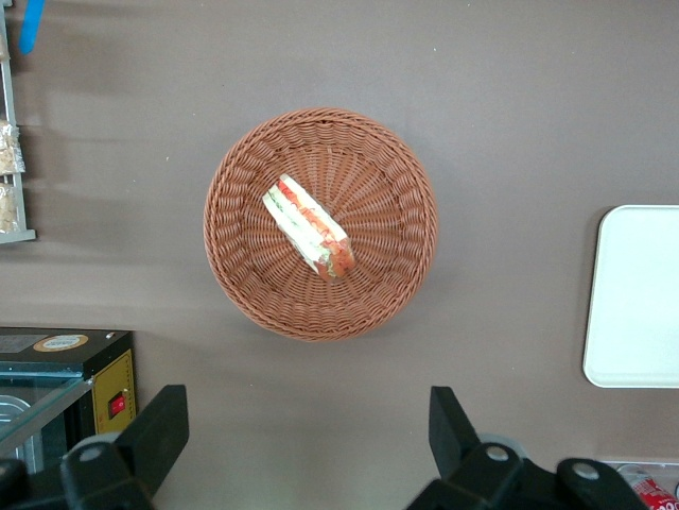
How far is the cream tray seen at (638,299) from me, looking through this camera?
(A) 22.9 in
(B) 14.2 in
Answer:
A
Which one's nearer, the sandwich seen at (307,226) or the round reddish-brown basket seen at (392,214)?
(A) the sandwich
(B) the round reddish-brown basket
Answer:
A
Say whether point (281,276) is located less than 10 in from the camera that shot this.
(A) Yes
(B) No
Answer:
B
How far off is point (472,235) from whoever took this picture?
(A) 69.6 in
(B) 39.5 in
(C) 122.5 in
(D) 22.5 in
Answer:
D
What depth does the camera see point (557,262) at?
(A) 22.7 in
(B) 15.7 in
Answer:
A
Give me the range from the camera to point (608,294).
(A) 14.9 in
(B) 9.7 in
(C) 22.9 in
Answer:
C
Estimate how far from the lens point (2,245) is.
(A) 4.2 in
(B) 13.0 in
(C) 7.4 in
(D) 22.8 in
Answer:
D
